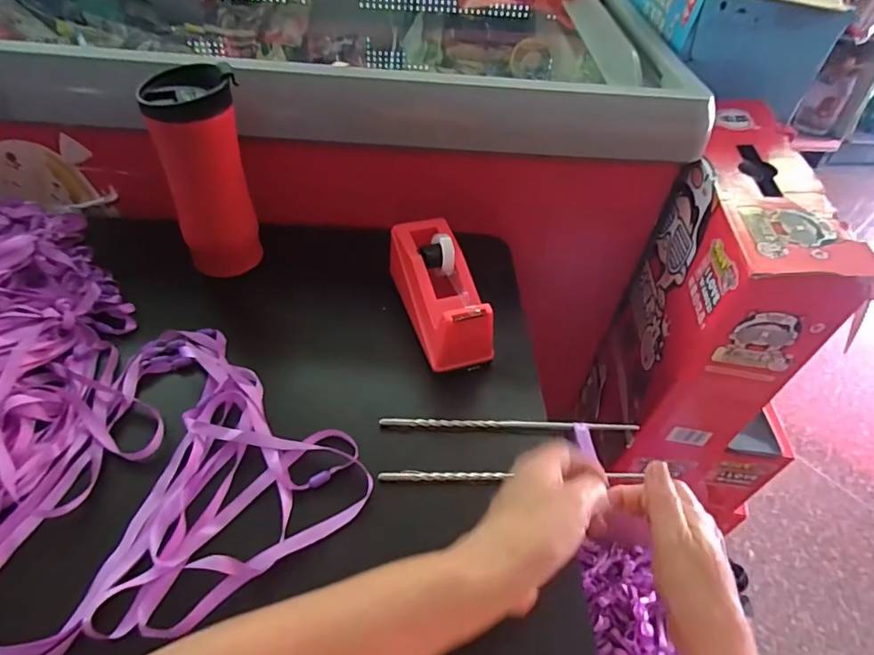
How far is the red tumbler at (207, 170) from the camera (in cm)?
49.5
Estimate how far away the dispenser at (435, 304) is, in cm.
49.7
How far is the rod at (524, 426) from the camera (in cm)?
44.3
